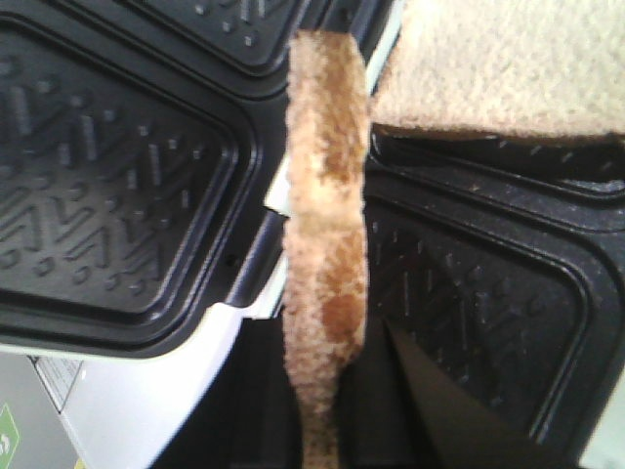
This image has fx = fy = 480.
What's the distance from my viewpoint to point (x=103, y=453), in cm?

About 39.7 cm

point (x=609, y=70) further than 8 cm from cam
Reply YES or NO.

YES

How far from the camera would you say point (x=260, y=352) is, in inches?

About 4.6 in

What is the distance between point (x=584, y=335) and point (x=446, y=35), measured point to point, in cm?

About 12.3 cm

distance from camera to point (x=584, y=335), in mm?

About 152 mm

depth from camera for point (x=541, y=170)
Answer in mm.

About 173 mm

